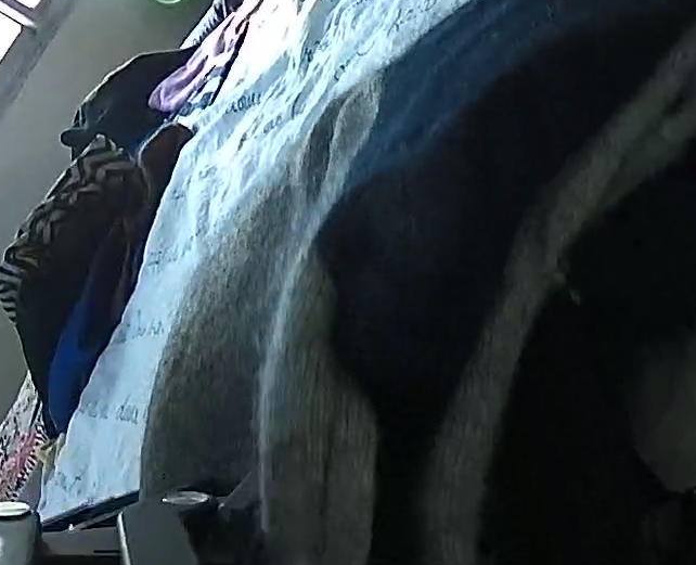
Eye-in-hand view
As for point (x=108, y=15) and point (x=666, y=392), the farther away is point (x=108, y=15).
Point (x=219, y=135) has a depth from the camera of 679 mm.
The distance between the lens and point (x=250, y=154) is 559 mm.
The distance separating point (x=522, y=277) and point (x=666, y=392) is roughly 54 mm.
Point (x=3, y=61) lies at roughly 2315 mm from the camera.
